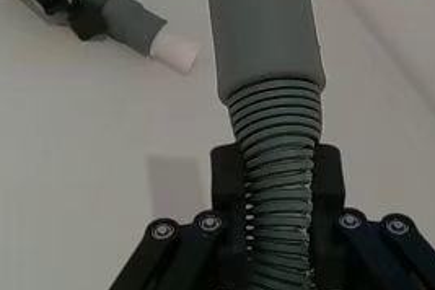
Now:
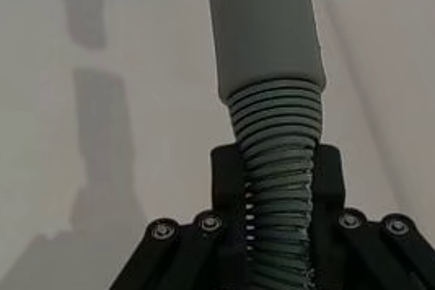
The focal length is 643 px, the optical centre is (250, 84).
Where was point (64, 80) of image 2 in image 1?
[72, 155]
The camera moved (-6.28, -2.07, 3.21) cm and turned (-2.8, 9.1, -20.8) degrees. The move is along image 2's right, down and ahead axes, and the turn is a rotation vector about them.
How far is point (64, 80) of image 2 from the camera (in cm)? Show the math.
Same point in image 1: (72, 155)
Lens distortion: small
With the camera's turn undone = (72, 155) rotated by (2.8, -9.1, 20.8) degrees = (-50, 36)
Parallax in x = -50 - 64 = -114 px
Pixels from centre = -50 - 250 = -300 px
Depth = (focal length · move right - pixels from centre · move ahead) / parallax = (643 · (-6.28) - (-300) · 3.21) / (-114) = (-4038.04 - (-963)) / (-114) = -3075.04 / (-114) = 27.0 cm
